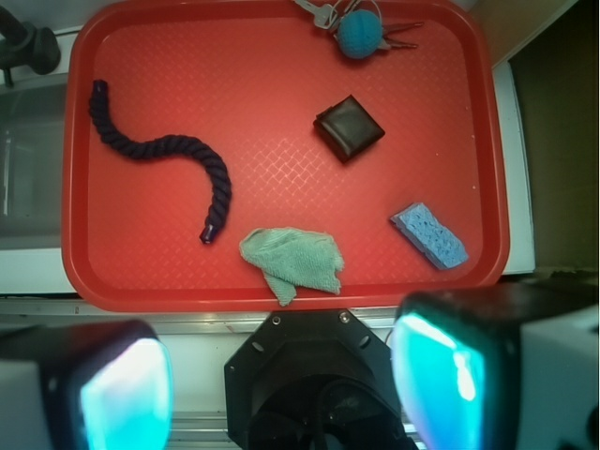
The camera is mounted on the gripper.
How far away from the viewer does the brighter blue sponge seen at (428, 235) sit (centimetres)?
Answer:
27 centimetres
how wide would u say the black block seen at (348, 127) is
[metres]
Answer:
0.04 metres
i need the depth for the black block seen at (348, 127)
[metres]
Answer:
0.27 metres
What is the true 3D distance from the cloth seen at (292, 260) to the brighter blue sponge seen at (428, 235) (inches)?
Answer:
5 inches
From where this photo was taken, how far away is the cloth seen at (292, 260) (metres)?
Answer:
0.25 metres
